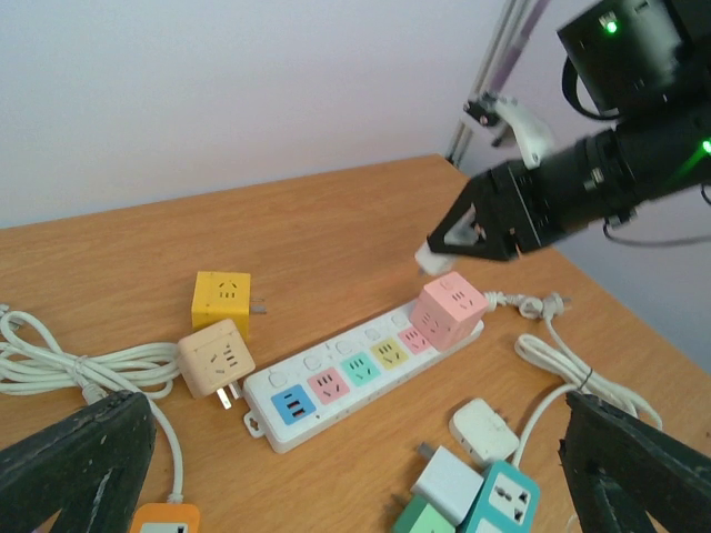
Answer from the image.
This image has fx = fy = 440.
<question>To spot the white adapter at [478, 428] near the beginning of an edge-to-edge sweep of the photo, should the sweep begin at the left or right edge?</question>
<answer>right</answer>
<question>Pushing the white adapter over toward the white power strip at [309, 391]: left or right, camera view?</question>
<answer>left</answer>
<question>Suppose the pink cube at [448, 311] is moved to where the white power strip now sits. Which way does it go in the image, right or left?</question>
<answer>left</answer>
<question>Calling sorted(objects, key=lambda o: o.y) on pixel coordinates with y pointing down, which is last, the white power strip or the pink cube at [448, 311]?</question>
<answer>the white power strip</answer>
<question>If y coordinates were measured upward from the bottom edge of the photo, which of the white power strip or the pink cube at [448, 311] would have the larger y?</question>
<answer>the pink cube</answer>
